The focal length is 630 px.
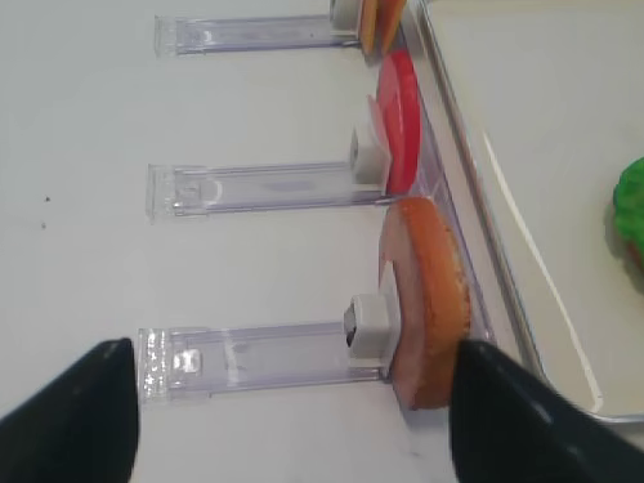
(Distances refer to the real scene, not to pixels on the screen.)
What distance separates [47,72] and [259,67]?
0.502 ft

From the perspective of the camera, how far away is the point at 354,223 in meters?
0.386

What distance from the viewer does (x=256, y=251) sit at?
1.216ft

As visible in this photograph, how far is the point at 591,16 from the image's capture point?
50.4 cm

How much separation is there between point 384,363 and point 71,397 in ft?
0.776

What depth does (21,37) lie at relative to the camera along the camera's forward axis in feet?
1.519

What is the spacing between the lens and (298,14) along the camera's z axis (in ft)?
1.619

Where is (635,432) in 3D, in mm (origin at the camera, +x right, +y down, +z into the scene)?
(153, 93, 324)

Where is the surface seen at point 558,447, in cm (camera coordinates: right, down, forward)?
(2.9, 2.6, 8.2)

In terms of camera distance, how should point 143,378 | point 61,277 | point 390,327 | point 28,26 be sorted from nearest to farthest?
1. point 390,327
2. point 143,378
3. point 61,277
4. point 28,26

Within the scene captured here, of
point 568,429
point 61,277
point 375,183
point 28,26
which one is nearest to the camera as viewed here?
point 568,429

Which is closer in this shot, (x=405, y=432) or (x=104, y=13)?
(x=405, y=432)

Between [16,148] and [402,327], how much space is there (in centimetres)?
28.0

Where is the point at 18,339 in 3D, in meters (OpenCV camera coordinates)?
(-0.161, 0.052, 0.332)

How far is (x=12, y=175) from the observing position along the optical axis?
0.391 metres

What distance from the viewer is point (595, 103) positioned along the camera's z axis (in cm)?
45.2

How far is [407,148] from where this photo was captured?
0.344 meters

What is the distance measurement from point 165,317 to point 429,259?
0.158 metres

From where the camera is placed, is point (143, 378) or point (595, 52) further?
point (595, 52)

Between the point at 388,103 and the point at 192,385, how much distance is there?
187 millimetres

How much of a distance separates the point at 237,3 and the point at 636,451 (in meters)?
0.481

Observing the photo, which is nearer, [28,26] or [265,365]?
[265,365]

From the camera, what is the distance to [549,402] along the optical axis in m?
0.094
